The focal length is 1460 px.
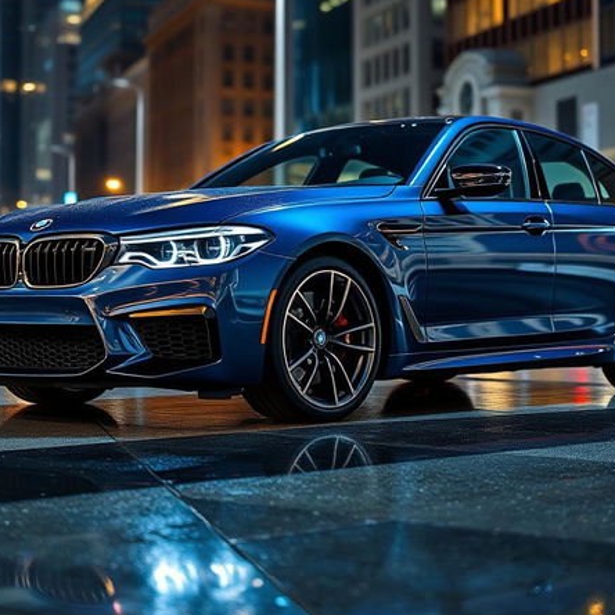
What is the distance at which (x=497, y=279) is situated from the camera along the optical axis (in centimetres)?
788

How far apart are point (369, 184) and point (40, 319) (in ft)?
6.10

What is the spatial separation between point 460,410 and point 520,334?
57 centimetres

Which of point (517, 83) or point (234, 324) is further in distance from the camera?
point (517, 83)

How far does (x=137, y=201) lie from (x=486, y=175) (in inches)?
70.7

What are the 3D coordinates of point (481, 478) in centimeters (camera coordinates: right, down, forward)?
(61, 60, 516)

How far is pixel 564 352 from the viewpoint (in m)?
8.32

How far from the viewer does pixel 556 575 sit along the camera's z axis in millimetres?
3507

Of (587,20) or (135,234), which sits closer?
(135,234)

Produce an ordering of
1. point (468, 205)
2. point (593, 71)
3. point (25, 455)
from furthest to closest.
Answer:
1. point (593, 71)
2. point (468, 205)
3. point (25, 455)

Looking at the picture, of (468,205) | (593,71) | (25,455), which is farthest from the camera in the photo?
(593,71)

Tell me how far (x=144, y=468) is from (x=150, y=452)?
54 centimetres

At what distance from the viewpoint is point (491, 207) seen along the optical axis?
312 inches

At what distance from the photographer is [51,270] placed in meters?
6.84

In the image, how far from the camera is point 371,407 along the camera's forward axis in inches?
317

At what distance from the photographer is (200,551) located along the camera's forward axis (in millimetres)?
3755

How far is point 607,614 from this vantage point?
122 inches

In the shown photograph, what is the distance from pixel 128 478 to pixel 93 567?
1505mm

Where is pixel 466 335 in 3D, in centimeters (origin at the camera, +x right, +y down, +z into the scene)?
(83, 15, 766)

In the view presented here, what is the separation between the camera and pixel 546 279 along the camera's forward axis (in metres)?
8.20

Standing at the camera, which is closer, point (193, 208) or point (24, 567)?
point (24, 567)

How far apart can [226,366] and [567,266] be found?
2611 millimetres

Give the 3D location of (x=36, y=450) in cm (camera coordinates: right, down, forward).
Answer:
(-110, 58, 595)
